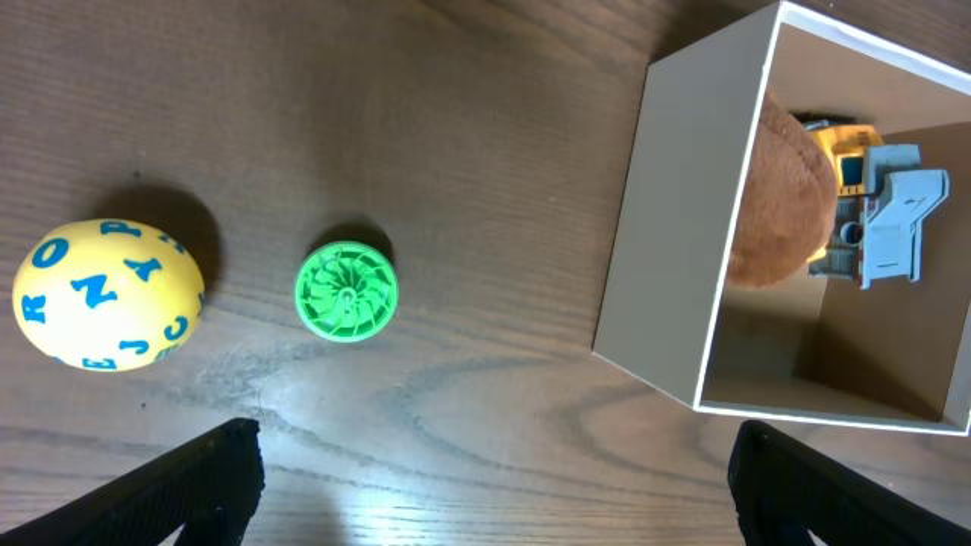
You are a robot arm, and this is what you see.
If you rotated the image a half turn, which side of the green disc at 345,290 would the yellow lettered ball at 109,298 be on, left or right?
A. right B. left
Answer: A.
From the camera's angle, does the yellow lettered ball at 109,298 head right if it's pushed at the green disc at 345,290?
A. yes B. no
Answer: A.
